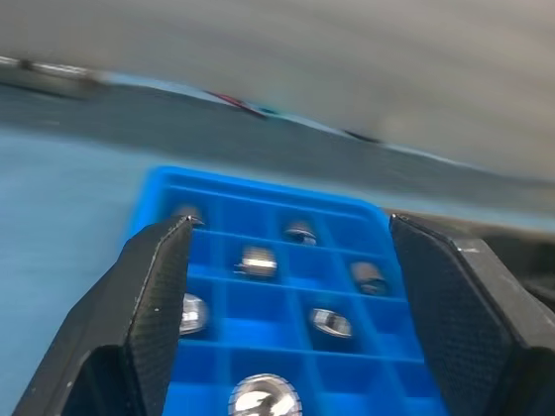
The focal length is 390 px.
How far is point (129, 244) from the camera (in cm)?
8.2
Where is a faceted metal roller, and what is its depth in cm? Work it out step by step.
Pixel: (264, 401)
Endpoints: (229, 401), (299, 401)
Size in pixels = 299 − 229 = 70 px
Real size ≈ 3.7 cm
Distance = focal length × real size / size in pixels = 390 × 3.7 / 70 = 20.6 cm
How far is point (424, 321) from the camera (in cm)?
8.5
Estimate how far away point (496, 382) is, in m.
0.063
